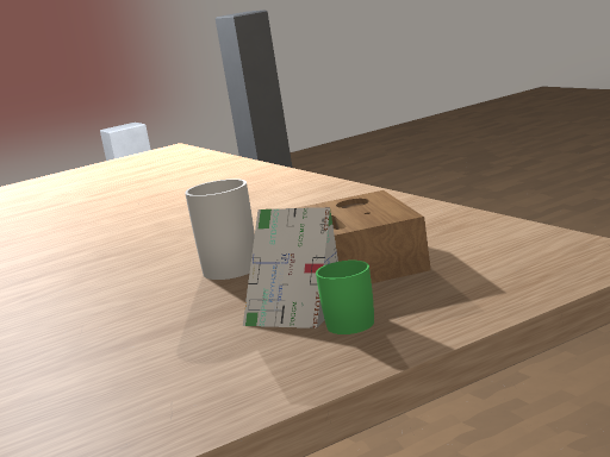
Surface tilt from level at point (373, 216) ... 0 deg
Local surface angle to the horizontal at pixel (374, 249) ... 90 deg
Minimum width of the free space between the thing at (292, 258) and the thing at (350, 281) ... 0.6 cm
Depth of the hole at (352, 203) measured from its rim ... 0.5 cm
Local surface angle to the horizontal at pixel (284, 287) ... 55 deg
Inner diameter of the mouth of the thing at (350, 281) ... 3.8 cm
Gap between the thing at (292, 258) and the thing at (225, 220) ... 8.1 cm
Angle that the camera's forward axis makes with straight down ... 74 deg
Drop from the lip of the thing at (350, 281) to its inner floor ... 4.3 cm
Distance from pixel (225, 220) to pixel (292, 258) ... 12.7 cm
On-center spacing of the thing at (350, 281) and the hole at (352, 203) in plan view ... 17.8 cm
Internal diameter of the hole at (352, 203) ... 3.2 cm
